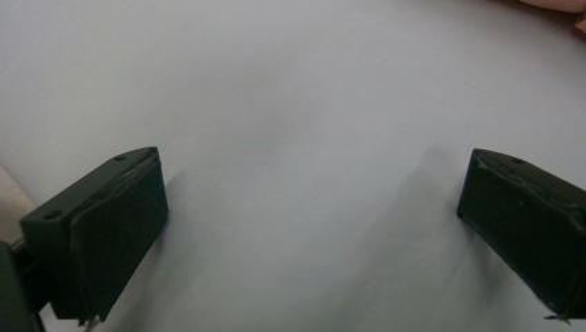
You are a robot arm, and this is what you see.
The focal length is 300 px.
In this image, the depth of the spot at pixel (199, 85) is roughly 11.5 centimetres.
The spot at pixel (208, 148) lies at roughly 10.4 centimetres from the camera.
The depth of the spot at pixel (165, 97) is 11.2 centimetres.
